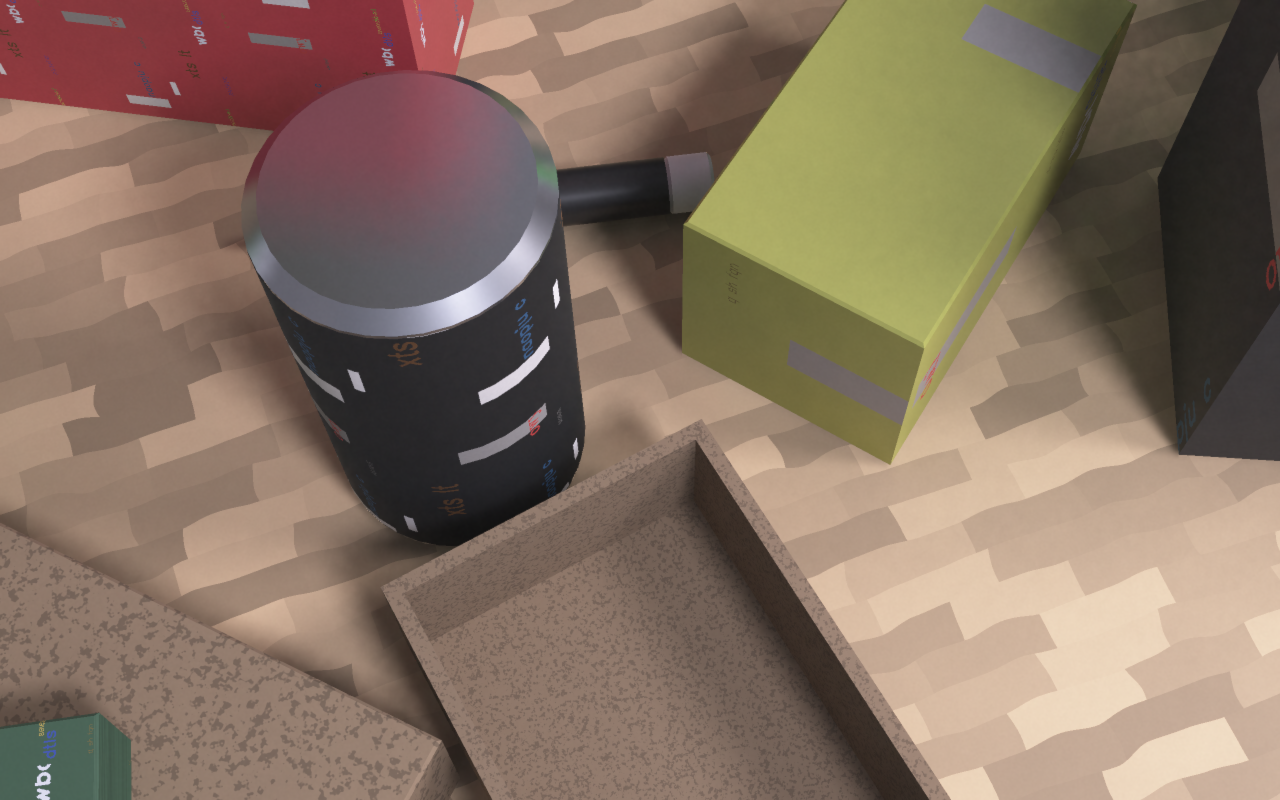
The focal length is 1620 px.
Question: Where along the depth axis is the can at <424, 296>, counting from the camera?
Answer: 321 mm

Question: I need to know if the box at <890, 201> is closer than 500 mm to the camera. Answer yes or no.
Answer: yes

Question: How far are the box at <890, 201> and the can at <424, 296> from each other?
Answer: 130 mm

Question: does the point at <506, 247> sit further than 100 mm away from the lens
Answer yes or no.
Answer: yes

